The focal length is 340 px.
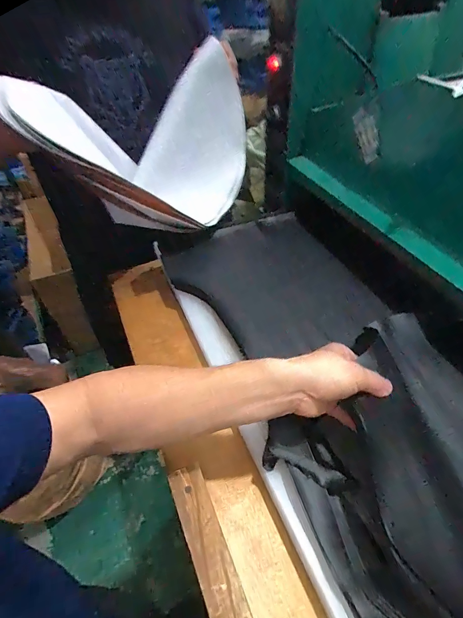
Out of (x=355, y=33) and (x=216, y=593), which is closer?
(x=216, y=593)

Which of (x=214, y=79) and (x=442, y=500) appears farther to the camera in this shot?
(x=214, y=79)

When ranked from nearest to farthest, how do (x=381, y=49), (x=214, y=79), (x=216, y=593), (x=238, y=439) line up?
(x=216, y=593) → (x=238, y=439) → (x=214, y=79) → (x=381, y=49)

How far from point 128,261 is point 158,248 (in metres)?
0.10

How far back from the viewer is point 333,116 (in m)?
0.67

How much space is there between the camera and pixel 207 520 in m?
0.36

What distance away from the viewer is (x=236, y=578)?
329 millimetres

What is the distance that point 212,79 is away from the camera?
1.818 feet

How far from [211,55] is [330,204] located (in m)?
0.34

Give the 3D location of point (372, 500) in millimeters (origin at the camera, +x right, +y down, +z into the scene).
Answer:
(144, 196, 339)

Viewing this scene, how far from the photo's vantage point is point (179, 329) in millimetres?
613

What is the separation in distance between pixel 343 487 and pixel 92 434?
0.26m

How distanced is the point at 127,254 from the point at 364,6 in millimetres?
622

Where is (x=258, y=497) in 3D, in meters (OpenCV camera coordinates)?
(0.033, 0.233, 0.411)

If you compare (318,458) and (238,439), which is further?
(238,439)

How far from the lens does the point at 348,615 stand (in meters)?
0.31

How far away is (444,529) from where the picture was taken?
0.32 metres

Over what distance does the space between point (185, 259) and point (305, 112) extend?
14.73 inches

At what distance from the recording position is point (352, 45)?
582 mm

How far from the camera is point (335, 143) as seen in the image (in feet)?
2.36

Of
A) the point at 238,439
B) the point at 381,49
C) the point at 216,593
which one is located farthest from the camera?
the point at 381,49

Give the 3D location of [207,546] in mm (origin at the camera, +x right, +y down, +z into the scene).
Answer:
(-25, 248, 346)

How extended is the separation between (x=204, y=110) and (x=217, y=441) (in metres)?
0.55
